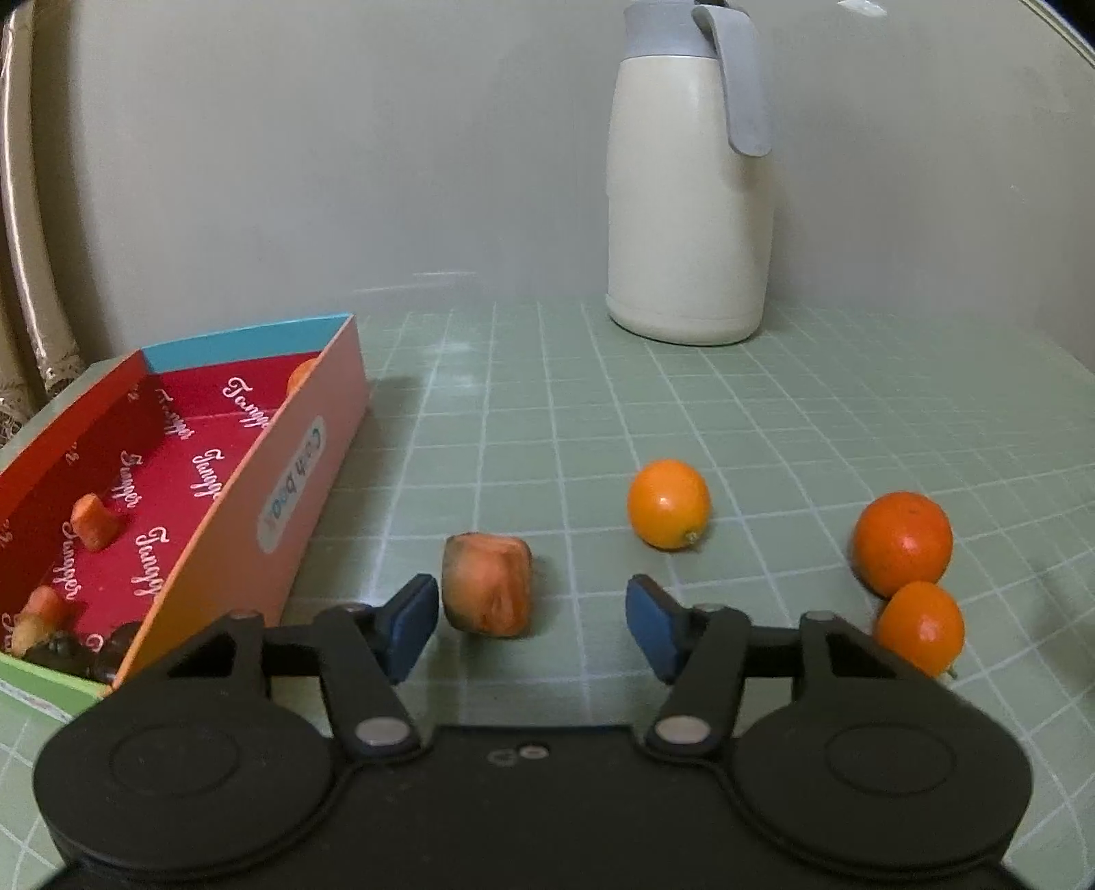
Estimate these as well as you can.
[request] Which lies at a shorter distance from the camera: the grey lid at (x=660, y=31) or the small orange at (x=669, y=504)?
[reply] small orange
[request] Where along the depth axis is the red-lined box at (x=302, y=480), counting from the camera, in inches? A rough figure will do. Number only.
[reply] 7
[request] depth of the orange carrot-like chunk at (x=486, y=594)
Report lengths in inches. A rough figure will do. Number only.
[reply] 6
